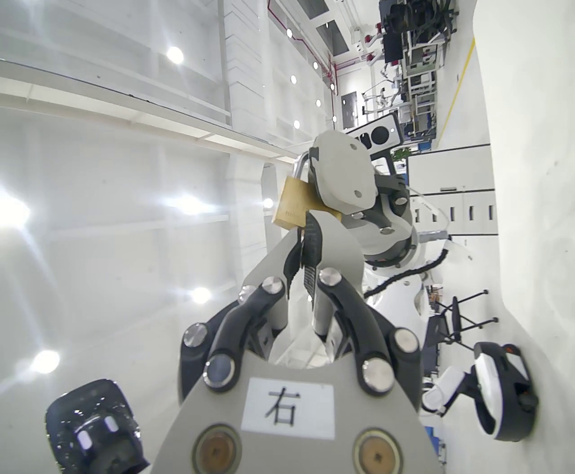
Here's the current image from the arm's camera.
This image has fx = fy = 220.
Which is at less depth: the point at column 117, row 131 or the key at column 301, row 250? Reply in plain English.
For the point at column 117, row 131 versus the key at column 301, row 250, closer to the camera is the key at column 301, row 250.
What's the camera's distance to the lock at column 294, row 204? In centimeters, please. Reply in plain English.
The distance from the camera to the lock at column 294, row 204 is 15 centimeters.
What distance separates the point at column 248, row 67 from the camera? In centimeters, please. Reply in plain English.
Seen from the camera, the point at column 248, row 67 lies at a depth of 390 centimeters.
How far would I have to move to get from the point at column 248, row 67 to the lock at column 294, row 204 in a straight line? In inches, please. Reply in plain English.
The lock at column 294, row 204 lies at a distance from the point at column 248, row 67 of about 190 inches.
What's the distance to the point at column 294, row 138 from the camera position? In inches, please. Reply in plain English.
The point at column 294, row 138 lies at roughly 216 inches from the camera.
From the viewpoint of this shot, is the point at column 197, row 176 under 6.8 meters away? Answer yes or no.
Yes.
